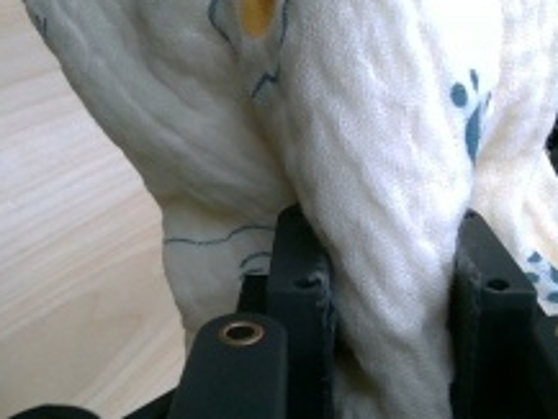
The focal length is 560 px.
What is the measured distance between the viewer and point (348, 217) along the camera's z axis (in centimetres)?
8.1

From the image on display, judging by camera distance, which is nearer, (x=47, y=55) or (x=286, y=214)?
(x=286, y=214)

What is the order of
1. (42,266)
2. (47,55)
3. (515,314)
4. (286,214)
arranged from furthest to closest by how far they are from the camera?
1. (47,55)
2. (42,266)
3. (286,214)
4. (515,314)

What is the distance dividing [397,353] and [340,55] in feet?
0.148

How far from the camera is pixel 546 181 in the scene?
114mm

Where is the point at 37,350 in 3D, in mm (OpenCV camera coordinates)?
(-107, 63, 258)

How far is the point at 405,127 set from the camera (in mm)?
78

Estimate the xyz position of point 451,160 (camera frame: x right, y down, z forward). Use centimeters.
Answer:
(2.6, -0.7, 8.1)

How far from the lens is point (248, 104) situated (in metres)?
0.095

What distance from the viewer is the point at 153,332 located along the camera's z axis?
284 mm

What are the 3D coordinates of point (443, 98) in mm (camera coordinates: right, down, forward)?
(24, -16, 79)

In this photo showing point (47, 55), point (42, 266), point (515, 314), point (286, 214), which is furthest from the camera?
point (47, 55)

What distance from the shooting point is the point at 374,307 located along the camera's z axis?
83 millimetres

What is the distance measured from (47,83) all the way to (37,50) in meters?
0.021

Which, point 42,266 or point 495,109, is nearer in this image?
point 495,109

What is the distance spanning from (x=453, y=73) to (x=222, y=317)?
4.7 cm

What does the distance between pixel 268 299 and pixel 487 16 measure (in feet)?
0.174

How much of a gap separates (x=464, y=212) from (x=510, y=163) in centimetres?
2.5

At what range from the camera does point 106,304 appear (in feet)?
0.917

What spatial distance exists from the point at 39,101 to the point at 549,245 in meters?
0.271

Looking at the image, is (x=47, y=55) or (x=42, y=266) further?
(x=47, y=55)

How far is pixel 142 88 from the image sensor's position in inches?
3.82

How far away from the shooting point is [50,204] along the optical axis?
28.4 centimetres
